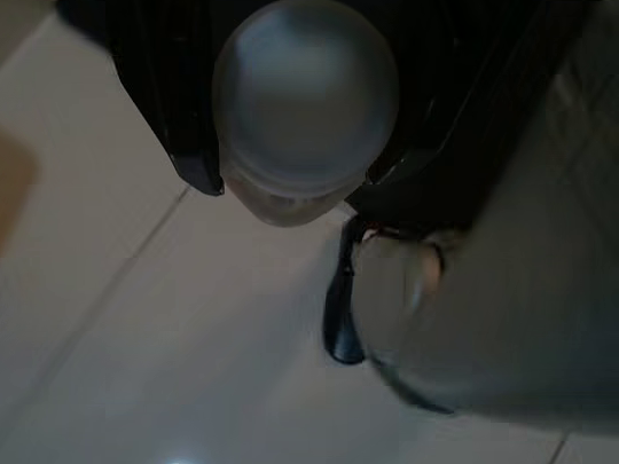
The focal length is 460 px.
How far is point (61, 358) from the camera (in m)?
0.58
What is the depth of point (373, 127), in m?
0.08
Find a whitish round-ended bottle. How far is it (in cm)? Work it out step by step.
Location: (303, 92)
Opposite edges: (213, 111), (397, 111)
Span in pixels = 397 − 213 = 184 px
Real span ≈ 3.4 cm
Distance = focal length × real span / span in pixels = 460 × 3.4 / 184 = 8.5 cm
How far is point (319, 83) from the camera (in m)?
0.08
